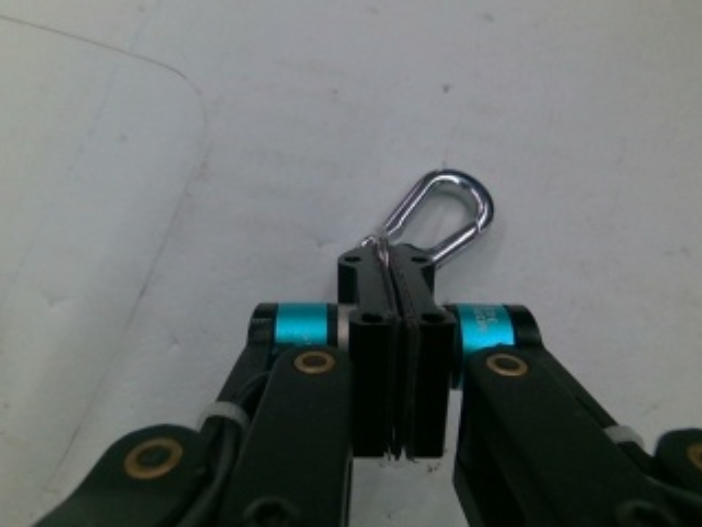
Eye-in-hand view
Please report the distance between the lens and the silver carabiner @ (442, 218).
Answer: About 13.8 centimeters from the camera.
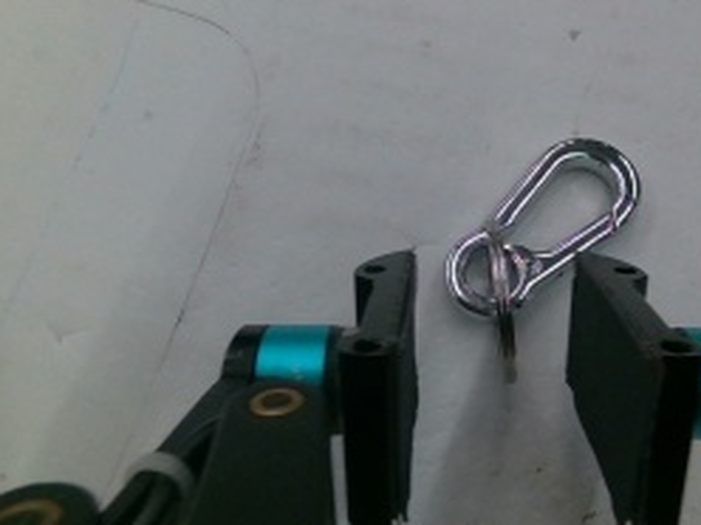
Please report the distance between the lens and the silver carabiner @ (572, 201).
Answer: About 12.8 centimeters from the camera.
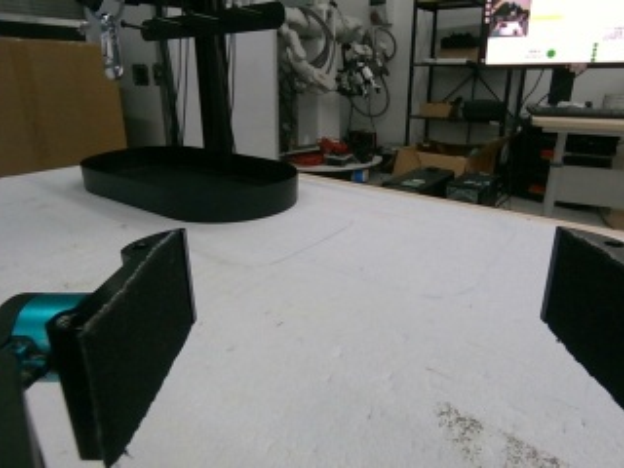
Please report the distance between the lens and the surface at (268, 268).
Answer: About 30.8 centimeters from the camera.
